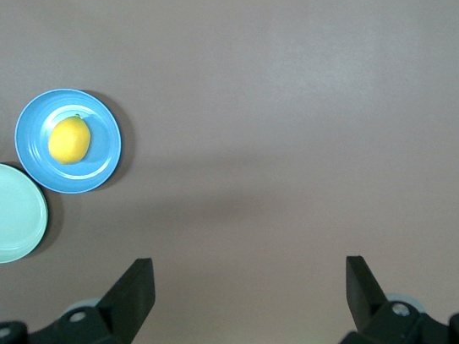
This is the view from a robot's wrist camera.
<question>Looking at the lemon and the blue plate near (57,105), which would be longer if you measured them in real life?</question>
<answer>the blue plate</answer>
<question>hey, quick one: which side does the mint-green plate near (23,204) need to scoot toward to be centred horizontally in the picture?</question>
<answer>right</answer>
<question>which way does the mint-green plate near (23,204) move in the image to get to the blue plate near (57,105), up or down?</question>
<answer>up</answer>
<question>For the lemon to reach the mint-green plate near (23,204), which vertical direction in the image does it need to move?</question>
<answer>down</answer>
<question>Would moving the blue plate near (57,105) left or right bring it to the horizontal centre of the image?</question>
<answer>right</answer>
